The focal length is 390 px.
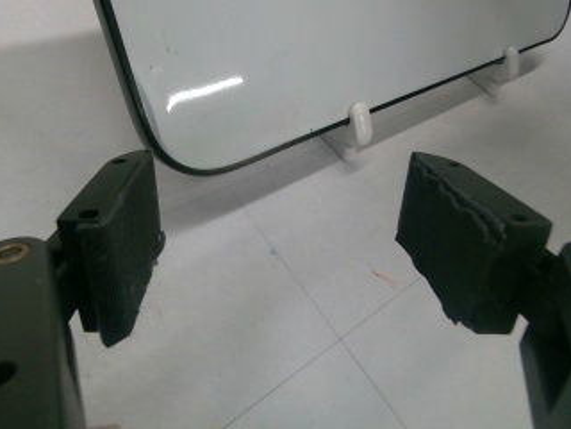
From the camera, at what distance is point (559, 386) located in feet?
0.222

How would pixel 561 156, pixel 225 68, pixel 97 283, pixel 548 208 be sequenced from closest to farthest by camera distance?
pixel 97 283
pixel 225 68
pixel 548 208
pixel 561 156

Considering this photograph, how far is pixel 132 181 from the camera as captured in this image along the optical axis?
90mm

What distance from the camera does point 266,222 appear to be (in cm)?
19.3

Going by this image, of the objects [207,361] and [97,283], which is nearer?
[97,283]

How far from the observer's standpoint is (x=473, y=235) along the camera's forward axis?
85 mm

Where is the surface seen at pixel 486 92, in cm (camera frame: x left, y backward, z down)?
(-16.0, -32.2, -9.8)

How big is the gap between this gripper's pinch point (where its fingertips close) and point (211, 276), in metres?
0.076

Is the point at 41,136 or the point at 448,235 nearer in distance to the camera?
the point at 448,235

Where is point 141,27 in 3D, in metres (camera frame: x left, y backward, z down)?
(0.052, -0.136, -0.068)

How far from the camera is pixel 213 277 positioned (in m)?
0.169

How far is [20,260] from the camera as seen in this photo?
0.070 m

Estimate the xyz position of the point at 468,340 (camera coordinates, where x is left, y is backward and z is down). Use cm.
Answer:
(-8.6, -19.0, 6.0)

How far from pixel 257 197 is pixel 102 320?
126 millimetres

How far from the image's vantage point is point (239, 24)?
0.161 meters

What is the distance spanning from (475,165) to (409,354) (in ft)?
0.486

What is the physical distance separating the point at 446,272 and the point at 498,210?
20mm

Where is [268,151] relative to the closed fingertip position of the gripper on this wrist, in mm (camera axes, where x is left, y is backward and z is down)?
(5, -76, -25)

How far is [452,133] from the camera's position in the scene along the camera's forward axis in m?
0.278

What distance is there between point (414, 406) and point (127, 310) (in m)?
0.133

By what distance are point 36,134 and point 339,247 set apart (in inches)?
6.36

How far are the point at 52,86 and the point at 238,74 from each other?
114mm

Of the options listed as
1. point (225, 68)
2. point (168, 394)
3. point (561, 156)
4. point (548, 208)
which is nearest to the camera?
point (168, 394)

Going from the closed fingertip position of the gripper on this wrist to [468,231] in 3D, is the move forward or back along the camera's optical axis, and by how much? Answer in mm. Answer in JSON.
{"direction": "back", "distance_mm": 21}

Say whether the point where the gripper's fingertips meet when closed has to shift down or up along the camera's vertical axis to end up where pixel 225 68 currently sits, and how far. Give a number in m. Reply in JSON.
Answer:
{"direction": "up", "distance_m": 0.056}

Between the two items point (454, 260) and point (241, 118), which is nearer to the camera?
point (454, 260)

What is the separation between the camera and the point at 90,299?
79 mm
